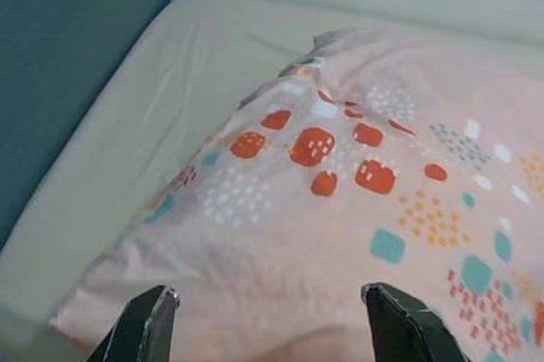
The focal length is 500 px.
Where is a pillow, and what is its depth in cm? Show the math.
Pixel: (408, 164)
Endpoints: (204, 145), (539, 358)
Apparent span = sqrt((539 - 204)**2 + (358 - 145)**2) = 397 px
Actual span ~ 32.9 cm
Depth = focal length * actual span / apparent span = 500 * 32.9 / 397 = 41.4 cm
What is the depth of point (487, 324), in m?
0.361
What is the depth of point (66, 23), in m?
0.598
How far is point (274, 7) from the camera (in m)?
0.997
